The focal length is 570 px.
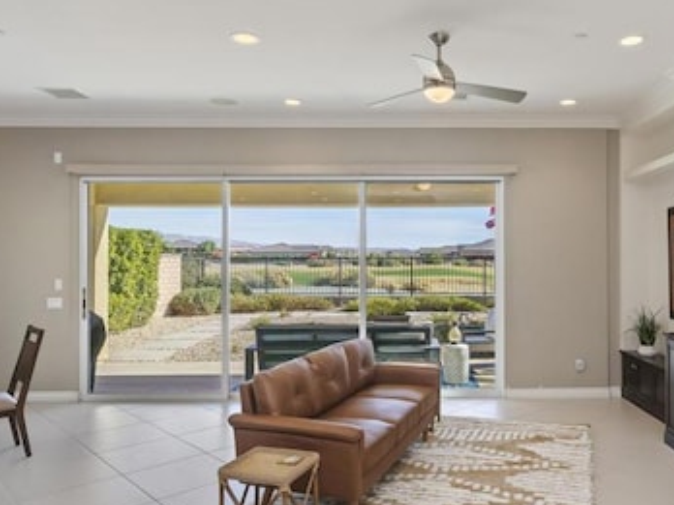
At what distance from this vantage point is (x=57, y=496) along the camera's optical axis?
4.06 m

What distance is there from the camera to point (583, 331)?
5.91 metres

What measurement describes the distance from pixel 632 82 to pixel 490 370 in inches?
131

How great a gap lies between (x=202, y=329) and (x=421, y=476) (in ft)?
11.6

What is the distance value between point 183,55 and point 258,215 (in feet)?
7.67

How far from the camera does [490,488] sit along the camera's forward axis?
3.69 metres

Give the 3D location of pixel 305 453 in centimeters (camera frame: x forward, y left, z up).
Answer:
(320, 15, -110)

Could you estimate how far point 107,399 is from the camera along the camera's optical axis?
6649 millimetres

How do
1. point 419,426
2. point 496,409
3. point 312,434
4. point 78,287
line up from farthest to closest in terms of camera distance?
1. point 78,287
2. point 496,409
3. point 419,426
4. point 312,434

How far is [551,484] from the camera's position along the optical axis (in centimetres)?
368

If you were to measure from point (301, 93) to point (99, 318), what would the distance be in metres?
3.47

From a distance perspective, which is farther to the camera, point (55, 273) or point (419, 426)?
point (55, 273)

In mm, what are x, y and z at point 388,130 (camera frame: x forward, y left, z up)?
(6270, -596, 1344)

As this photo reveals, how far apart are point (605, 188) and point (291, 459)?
4595 millimetres

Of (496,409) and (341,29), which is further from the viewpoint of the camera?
(496,409)

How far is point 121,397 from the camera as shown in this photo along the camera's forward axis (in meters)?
6.67

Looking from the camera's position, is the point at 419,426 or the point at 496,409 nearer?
the point at 419,426

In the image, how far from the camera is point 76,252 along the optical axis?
6.69m

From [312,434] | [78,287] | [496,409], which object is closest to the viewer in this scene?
[312,434]

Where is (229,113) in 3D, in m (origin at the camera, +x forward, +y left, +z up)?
(6.30, 1.09, 1.48)

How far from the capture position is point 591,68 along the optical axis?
4.44 meters

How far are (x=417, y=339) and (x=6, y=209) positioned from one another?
4661 mm

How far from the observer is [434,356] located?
6.34 metres
